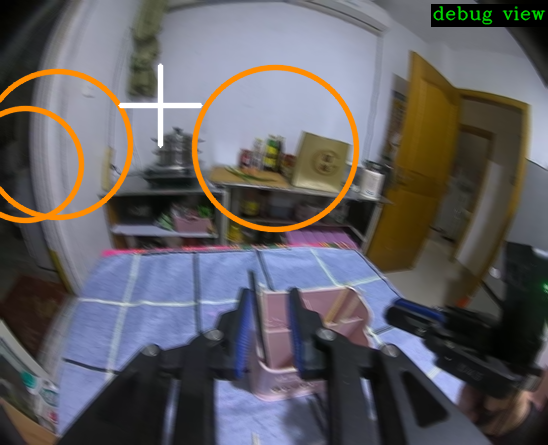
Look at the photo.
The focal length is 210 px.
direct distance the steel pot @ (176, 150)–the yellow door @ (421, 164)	1734 millimeters
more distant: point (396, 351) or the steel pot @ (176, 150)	the steel pot @ (176, 150)
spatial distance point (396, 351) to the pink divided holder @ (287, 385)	221 millimeters
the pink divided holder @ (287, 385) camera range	228 millimeters
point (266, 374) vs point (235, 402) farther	point (235, 402)
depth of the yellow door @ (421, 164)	1269 millimeters
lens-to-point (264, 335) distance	214 millimeters
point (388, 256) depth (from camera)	1671 millimeters
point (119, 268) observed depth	410 millimeters
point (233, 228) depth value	1470 millimeters
